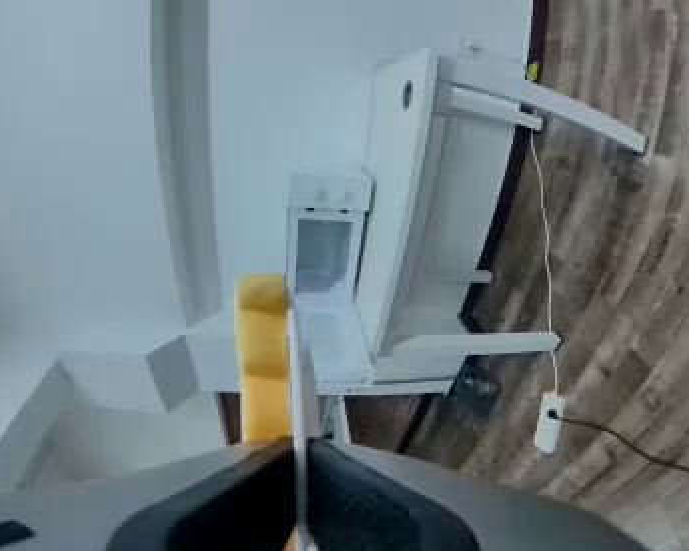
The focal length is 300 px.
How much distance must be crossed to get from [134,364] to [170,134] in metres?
0.970

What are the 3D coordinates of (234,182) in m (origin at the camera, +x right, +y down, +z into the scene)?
(-0.436, -0.378, 1.138)

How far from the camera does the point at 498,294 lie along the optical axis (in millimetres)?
1422

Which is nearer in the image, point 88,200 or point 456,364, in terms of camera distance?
point 88,200

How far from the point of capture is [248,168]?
1.120 meters

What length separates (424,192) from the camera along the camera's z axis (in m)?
0.659

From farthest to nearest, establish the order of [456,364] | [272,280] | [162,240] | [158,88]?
[456,364]
[162,240]
[158,88]
[272,280]

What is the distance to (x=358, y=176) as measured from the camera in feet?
2.774

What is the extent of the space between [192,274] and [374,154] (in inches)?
38.10

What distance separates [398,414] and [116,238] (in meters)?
1.930

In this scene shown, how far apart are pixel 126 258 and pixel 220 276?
0.424 m

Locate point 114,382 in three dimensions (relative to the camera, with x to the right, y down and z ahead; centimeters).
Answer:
(-106.8, 49.9, 113.0)

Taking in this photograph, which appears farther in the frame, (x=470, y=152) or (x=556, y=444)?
(x=470, y=152)

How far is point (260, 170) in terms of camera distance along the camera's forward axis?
1130 millimetres

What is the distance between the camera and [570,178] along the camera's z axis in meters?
1.006

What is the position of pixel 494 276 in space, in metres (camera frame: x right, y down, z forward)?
(0.755, 0.001, 1.458)

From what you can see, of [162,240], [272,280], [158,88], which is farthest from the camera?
[162,240]

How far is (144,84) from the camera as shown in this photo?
2.547ft

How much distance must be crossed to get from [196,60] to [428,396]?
2.157 metres

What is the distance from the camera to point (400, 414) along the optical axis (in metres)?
1.944

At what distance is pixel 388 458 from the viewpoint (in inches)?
3.54

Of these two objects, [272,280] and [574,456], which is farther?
[574,456]

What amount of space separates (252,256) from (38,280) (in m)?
1.066
